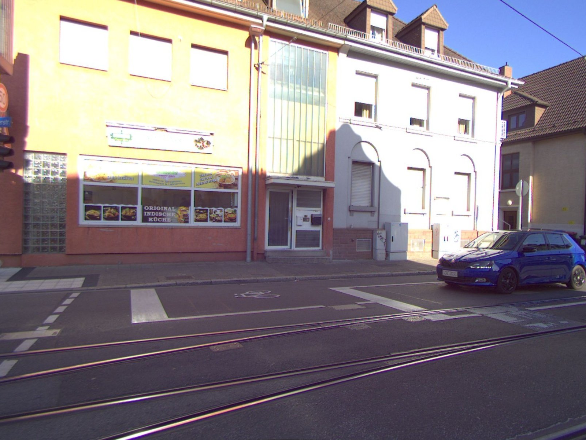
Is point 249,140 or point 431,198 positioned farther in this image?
point 431,198

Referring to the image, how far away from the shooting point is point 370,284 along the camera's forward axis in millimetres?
8647

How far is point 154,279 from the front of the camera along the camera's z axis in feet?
28.0

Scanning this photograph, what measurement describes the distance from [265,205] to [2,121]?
7121 mm

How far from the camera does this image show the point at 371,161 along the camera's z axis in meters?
13.9

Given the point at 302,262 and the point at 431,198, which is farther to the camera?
the point at 431,198

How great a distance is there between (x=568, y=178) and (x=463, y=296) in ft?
64.5

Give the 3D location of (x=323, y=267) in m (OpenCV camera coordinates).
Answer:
(0.94, 1.39, 11.06)

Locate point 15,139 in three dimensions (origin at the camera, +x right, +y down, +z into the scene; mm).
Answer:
(-7088, -1982, 9143)

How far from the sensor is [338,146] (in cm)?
1315

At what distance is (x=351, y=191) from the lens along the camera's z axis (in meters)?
13.8

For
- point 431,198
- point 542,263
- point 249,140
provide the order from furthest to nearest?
point 431,198 → point 249,140 → point 542,263

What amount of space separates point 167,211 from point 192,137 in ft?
7.43

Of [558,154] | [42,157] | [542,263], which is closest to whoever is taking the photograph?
[542,263]

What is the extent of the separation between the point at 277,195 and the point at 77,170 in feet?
19.5

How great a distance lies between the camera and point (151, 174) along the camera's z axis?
1055 cm

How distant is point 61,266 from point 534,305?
35.2ft

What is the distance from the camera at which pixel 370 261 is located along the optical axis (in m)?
12.5

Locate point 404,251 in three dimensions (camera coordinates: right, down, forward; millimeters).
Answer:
(4361, 1189, 14156)

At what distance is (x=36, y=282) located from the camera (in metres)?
7.69

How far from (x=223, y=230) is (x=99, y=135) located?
14.1 ft

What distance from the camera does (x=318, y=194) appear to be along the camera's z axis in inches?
512

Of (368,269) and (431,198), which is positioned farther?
(431,198)
